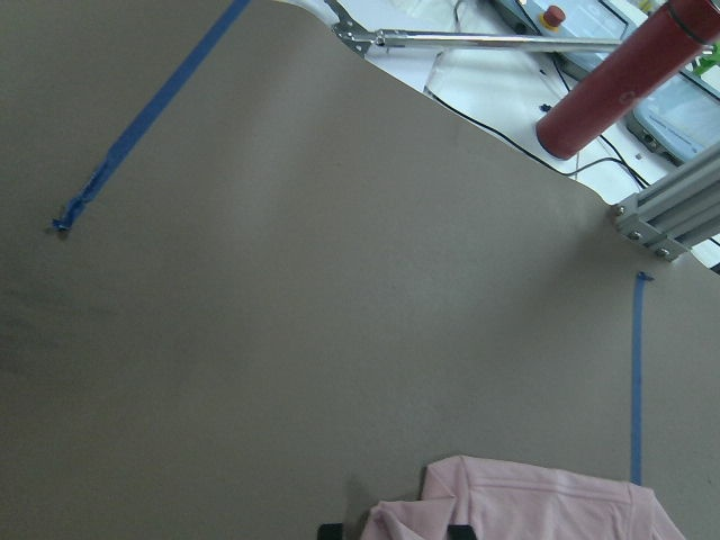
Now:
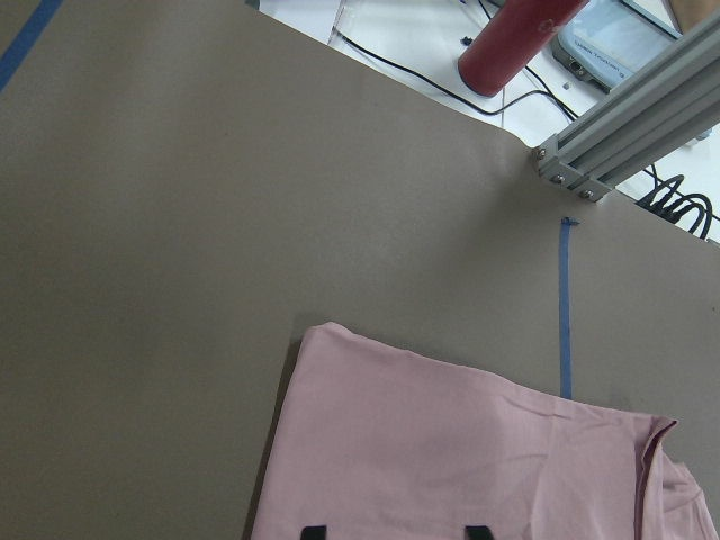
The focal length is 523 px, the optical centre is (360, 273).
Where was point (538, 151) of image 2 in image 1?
[617, 208]
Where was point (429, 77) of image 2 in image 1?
[509, 136]
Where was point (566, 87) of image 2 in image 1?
[638, 157]
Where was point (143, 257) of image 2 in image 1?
[266, 259]
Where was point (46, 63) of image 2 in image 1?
[201, 91]
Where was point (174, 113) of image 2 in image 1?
[299, 142]
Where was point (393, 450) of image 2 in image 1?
[471, 465]
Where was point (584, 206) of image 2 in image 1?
[659, 264]
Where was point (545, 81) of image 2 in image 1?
[618, 150]
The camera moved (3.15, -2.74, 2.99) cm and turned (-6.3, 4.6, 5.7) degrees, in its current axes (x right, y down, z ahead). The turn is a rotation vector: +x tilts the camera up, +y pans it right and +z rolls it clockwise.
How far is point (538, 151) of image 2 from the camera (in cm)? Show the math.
Match in image 1: (617, 208)
Lens distortion: small
With the camera's turn undone = (617, 208) rotated by (6.3, -4.6, -5.7) degrees = (561, 129)
Disparity in x = 561 − 538 = 23 px
Pixels from centre = 561 − 360 = 201 px
Depth = (focal length × move right − pixels from centre × move ahead) ÷ disparity = (523 × 3.15 − 201 × 2.99) ÷ 23 = (1647.45 − 600.99) ÷ 23 = 1046.46 ÷ 23 = 45.5 cm
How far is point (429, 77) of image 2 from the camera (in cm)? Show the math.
Match in image 1: (509, 136)
Lens distortion: small
With the camera's turn undone = (509, 136) rotated by (6.3, -4.6, -5.7) degrees = (452, 63)
Disparity in x = 452 − 429 = 23 px
Pixels from centre = 452 − 360 = 92 px
Depth = (focal length × move right − pixels from centre × move ahead) ÷ disparity = (523 × 3.15 − 92 × 2.99) ÷ 23 = (1647.45 − 275.08) ÷ 23 = 1372.37 ÷ 23 = 59.7 cm
